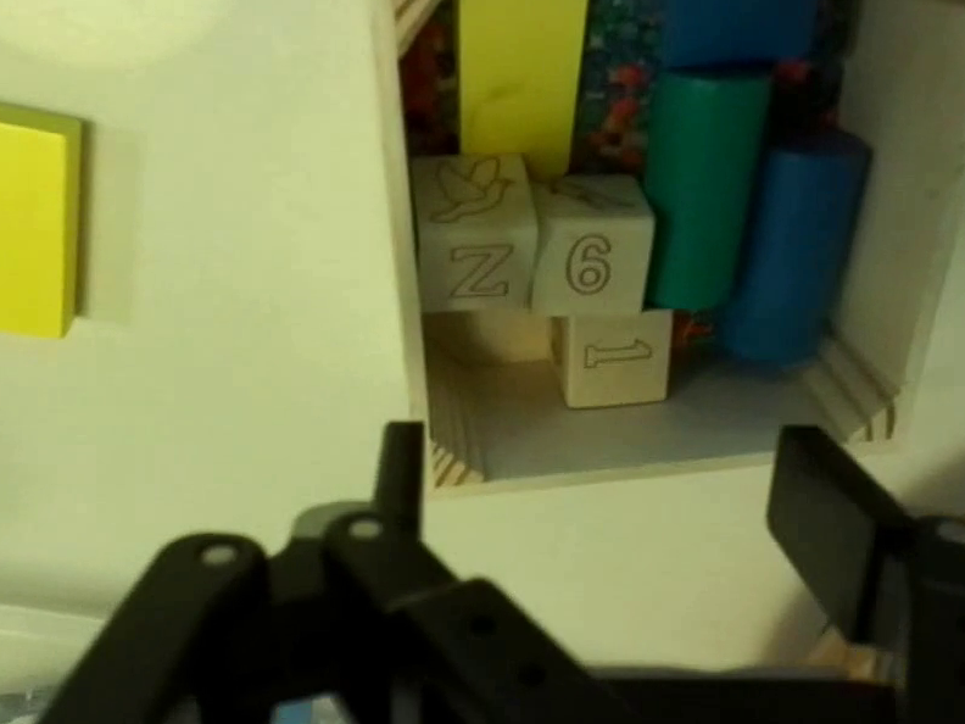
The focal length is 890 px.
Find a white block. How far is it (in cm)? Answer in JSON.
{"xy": [468, 189], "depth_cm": 22.6}
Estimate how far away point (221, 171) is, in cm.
24.5
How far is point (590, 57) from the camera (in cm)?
22.7
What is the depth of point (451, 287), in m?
0.23
